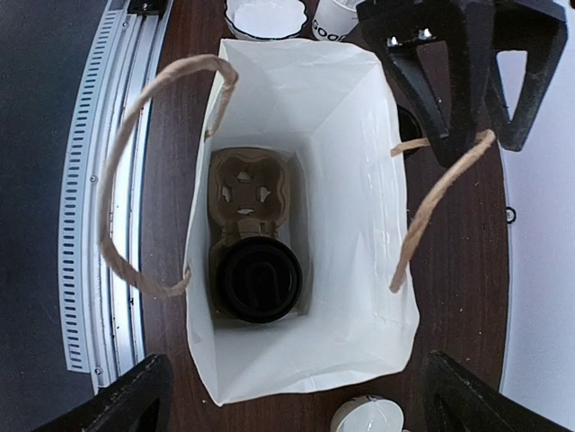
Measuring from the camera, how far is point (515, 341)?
52.4 cm

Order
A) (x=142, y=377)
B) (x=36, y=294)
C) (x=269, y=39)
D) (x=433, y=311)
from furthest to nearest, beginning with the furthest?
(x=433, y=311)
(x=269, y=39)
(x=36, y=294)
(x=142, y=377)

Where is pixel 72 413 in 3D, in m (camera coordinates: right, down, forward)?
(-0.056, 0.051, 0.052)

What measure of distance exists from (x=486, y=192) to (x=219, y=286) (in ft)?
1.81

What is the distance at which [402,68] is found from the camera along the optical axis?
0.13m

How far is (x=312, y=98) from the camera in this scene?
25.6 centimetres

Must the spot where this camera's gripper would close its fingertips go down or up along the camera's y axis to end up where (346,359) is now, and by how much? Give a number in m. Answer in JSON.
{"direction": "down", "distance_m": 0.042}

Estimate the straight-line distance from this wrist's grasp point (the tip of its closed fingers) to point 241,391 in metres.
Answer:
0.07

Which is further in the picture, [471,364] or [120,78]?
[471,364]

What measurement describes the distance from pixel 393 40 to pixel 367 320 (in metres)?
0.19

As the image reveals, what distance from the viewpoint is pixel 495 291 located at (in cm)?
52.4

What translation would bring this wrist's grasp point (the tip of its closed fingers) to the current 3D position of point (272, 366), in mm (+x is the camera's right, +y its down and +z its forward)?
(-14, 45, 89)

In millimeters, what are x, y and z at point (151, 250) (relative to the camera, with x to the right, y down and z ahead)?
(-190, 50, 380)

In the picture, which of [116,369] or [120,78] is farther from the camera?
[120,78]

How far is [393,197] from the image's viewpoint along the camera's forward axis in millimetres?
188

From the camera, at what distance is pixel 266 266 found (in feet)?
0.97

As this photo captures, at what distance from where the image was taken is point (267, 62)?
0.646ft

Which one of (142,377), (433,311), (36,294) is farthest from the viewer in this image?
(433,311)

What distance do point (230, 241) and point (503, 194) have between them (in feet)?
1.90

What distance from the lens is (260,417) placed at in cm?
38.6

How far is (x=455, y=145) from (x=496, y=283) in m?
0.56

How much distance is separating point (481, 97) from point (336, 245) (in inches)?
8.14

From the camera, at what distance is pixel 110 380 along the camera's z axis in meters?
0.34

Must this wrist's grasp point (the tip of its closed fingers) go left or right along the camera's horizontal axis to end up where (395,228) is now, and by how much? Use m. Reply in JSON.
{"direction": "right", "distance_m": 0.064}

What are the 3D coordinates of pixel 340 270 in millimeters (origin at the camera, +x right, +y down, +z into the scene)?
(45, 53, 280)

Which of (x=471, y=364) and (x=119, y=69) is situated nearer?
(x=119, y=69)

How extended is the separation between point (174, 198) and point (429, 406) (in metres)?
0.39
